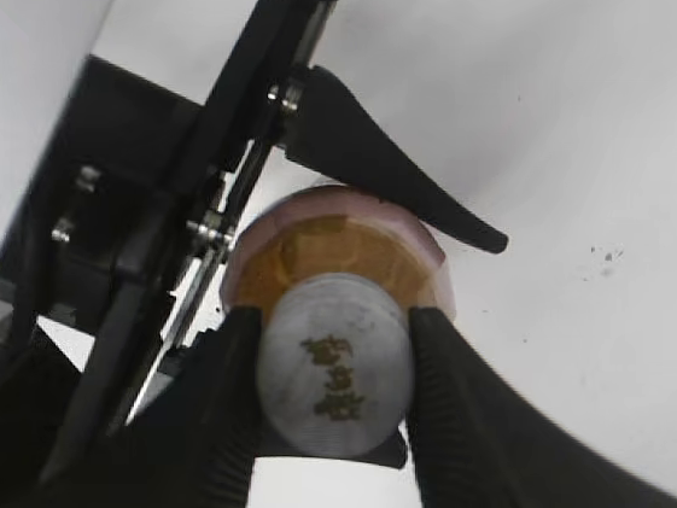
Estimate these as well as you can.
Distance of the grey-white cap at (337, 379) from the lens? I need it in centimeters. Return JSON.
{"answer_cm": 10.1}

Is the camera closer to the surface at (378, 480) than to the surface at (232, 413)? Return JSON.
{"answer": false}

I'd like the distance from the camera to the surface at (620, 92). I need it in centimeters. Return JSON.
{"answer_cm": 29.3}

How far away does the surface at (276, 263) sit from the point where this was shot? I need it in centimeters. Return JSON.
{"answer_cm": 13.6}

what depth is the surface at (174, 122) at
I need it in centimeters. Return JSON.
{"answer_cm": 13.5}

